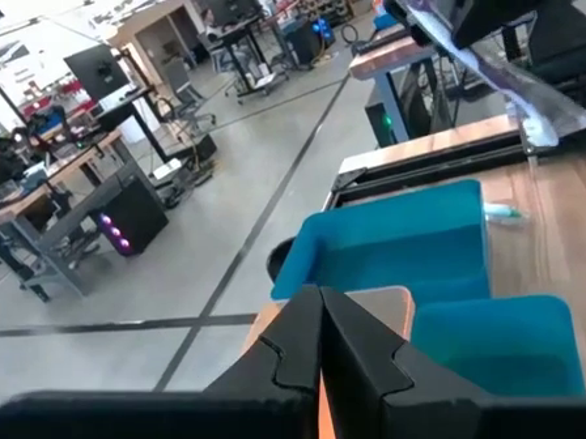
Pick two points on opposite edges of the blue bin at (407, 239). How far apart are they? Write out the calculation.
Physical size ≈ 26.6 cm
Opposite edges: (285, 260), (485, 237)
Size in pixels = √((485 − 285)² + (260 − 237)²) = 201 px
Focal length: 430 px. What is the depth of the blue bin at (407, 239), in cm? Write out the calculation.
Depth = focal length × physical size ÷ size in pixels = 430 × 26.6 ÷ 201 = 56.9 cm
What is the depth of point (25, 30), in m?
4.70
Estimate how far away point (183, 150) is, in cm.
493.7
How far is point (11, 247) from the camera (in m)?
3.72
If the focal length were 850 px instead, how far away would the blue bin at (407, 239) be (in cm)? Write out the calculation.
Depth = focal length × physical size ÷ size in pixels = 850 × 26.6 ÷ 201 = 112.5 cm
